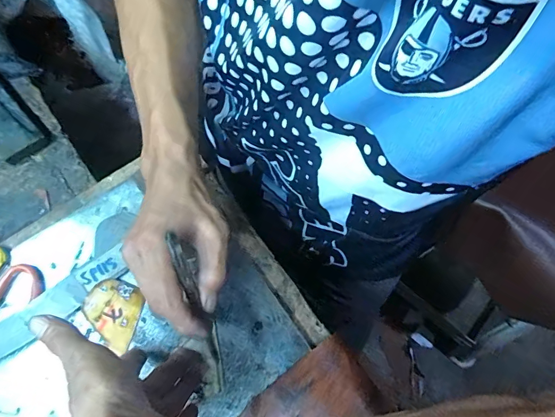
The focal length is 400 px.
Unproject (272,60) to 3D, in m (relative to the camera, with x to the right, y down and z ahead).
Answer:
(-0.003, -0.085, 0.229)

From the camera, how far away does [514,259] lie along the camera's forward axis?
0.875m

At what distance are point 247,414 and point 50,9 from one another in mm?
906

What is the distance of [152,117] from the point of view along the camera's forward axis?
33.3 centimetres

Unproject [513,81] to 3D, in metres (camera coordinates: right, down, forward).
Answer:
(0.096, -0.052, 0.162)

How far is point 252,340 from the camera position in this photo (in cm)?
37.1

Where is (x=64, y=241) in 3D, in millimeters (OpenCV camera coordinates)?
(-214, 33, 402)

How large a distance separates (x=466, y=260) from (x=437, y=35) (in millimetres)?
901

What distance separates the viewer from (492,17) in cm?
14.6

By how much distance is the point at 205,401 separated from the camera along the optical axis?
35.3cm

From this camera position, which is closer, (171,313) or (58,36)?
(171,313)

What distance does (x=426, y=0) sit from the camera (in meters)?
0.173

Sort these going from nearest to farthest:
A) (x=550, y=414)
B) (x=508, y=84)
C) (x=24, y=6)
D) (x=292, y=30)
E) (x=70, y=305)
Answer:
(x=550, y=414) < (x=508, y=84) < (x=292, y=30) < (x=70, y=305) < (x=24, y=6)

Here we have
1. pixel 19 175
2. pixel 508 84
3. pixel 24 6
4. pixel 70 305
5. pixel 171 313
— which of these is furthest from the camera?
pixel 24 6

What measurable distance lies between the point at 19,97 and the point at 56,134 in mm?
68

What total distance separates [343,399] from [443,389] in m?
1.015

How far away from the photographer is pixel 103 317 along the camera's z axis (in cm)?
37.4

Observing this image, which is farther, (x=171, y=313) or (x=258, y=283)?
(x=258, y=283)

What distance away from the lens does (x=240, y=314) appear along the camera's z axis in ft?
1.242

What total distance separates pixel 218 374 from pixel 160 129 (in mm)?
222

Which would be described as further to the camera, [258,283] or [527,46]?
[258,283]

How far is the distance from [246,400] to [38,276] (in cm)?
23.6

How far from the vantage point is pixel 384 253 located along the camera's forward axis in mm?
473
